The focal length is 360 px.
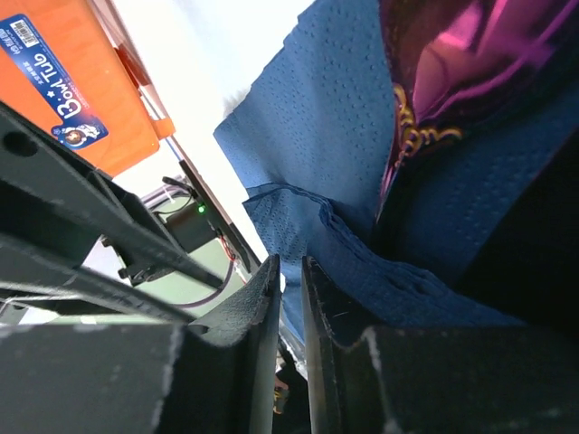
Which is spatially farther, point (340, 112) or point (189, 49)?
point (189, 49)

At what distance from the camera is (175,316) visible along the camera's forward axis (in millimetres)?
134

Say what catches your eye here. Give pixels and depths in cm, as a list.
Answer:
- thin dark navy paper napkin [326,136]: 9.7 cm

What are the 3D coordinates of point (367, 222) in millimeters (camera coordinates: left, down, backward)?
(-22, 1, -103)

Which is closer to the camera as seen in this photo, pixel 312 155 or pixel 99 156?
pixel 312 155

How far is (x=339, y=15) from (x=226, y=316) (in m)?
0.067

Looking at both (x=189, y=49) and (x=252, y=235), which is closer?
(x=189, y=49)

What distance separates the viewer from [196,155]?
0.394 m

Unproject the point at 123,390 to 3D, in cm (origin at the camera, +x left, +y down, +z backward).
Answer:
(1.5, 1.5, -3.1)

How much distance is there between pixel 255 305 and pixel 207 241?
0.451m

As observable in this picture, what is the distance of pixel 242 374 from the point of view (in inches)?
2.09

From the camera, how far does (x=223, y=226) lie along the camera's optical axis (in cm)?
50.1

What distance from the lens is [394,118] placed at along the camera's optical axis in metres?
0.067

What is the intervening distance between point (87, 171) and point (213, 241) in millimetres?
401

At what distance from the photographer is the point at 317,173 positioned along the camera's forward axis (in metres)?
0.115

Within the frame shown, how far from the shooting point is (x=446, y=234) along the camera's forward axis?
7.0cm

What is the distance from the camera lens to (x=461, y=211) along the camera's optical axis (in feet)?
0.206

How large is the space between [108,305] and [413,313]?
10.7 centimetres
